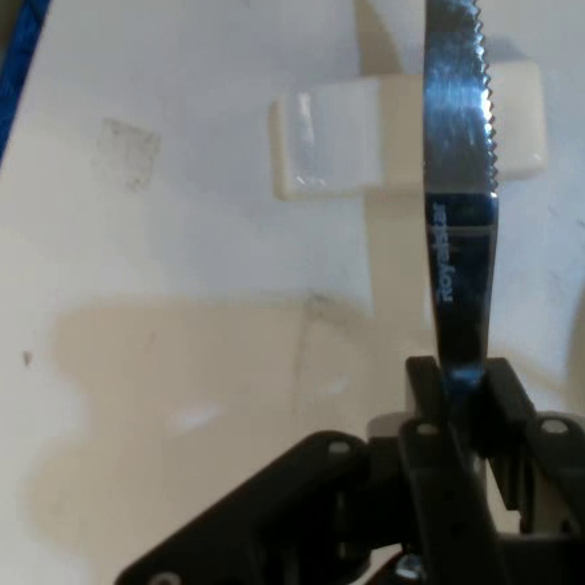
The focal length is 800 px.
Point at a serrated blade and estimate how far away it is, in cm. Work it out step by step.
Location: (460, 185)
Edge pixels: (425, 175), (495, 172)
Size in pixels = √((495 − 425)² + (175 − 172)²) = 70 px
True size ≈ 1.4 cm
Depth = focal length × true size / size in pixels = 800 × 1.4 / 70 = 16.0 cm
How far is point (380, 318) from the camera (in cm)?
24.0
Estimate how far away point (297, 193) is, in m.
0.23
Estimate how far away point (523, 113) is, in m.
0.22
